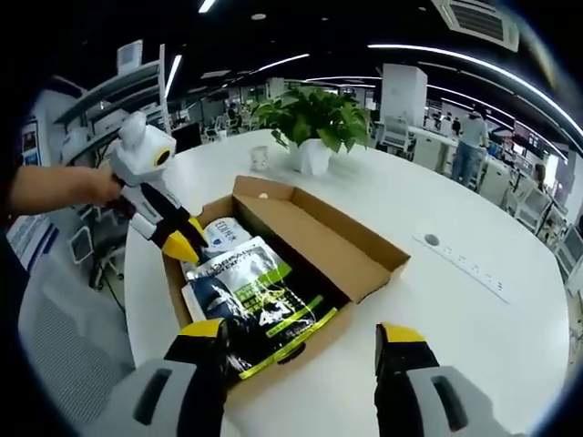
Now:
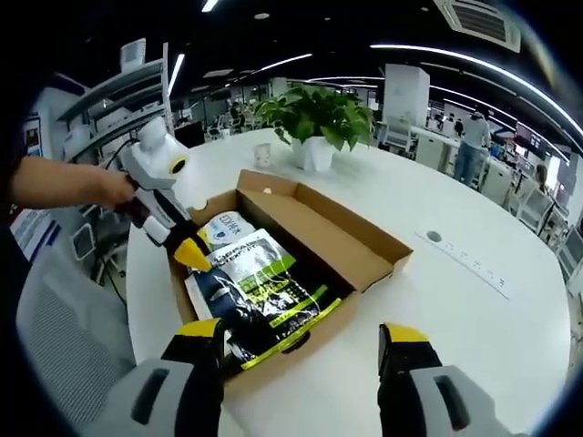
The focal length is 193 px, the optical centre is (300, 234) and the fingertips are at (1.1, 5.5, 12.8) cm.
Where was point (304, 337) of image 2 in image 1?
[300, 347]
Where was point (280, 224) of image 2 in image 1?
[275, 232]
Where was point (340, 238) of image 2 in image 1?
[336, 243]
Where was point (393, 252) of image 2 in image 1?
[391, 258]
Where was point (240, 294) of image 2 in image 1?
[236, 303]
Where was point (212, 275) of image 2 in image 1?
[209, 284]
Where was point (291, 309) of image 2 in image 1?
[288, 318]
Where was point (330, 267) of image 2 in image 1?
[325, 277]
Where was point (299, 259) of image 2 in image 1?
[294, 268]
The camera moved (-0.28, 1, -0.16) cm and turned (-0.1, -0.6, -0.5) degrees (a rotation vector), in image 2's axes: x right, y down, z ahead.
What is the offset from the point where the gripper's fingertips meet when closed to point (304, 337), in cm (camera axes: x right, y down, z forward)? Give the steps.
Match in image 1: (300, 347)
Lens distortion: too large to triangulate
Estimated depth ≈ 14.3 cm
Right of the camera ≈ 0.4 cm
Down from the camera ≈ 8.5 cm
Offset = (right, down, depth) - fingertips = (0.4, 8.5, 14.3) - (1.1, 5.5, 12.8) = (-0.7, 3.0, 1.5) cm
Between the fingers? no
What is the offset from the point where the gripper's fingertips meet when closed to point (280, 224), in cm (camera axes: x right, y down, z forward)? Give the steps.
Match in image 1: (275, 232)
Lens distortion: small
Corrected for the turn = (275, 232) rotated by (0.1, 0.6, 0.5) degrees = (277, 231)
Disparity in y = 231 - 224 = 7 px, too small to triangulate
Estimated depth ≈ 25.3 cm
Right of the camera = (x - centre x) · depth / focal length = (280 - 300) · 25.3 / 193 = -2.6 cm
Down from the camera = (y - centre y) · depth / focal length = (224 - 234) · 25.3 / 193 = -1.3 cm
Offset = (right, down, depth) - fingertips = (-2.6, -1.3, 25.3) - (1.1, 5.5, 12.8) = (-3.7, -6.8, 12.5) cm
Between the fingers? no
